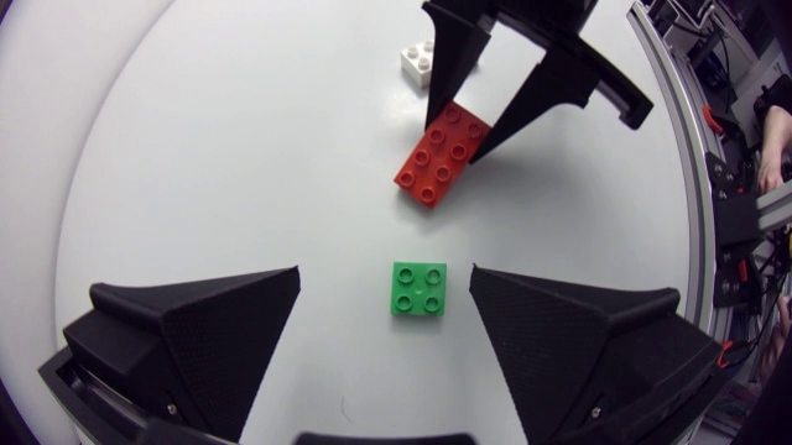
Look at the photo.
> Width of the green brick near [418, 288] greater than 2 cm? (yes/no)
yes
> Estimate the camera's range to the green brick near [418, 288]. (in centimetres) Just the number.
15.5
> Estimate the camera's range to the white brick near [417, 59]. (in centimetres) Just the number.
20.5
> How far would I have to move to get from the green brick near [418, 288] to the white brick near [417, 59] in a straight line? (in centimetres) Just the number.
17.1
